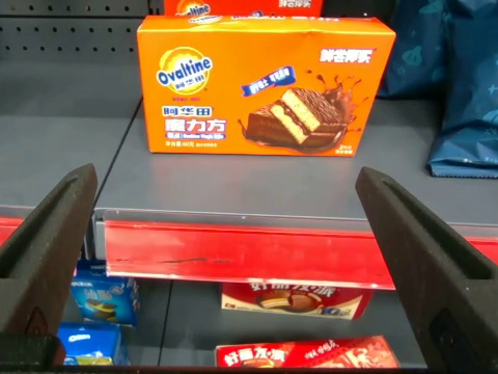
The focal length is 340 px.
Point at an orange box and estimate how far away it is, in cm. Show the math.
Position in the image: (260, 83)
Endpoints: (142, 82), (376, 88)
Span in the image = √((376 - 142)² + (88 - 82)²) = 234 px
Physical span ≈ 18.2 cm
Distance from the camera = focal length · physical span / span in the image = 340 · 18.2 / 234 = 26.4 cm
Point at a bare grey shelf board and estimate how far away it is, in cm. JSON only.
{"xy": [204, 326], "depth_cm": 62.7}
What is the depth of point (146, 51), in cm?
23.9
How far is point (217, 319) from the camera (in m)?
0.637
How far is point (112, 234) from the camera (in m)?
0.238
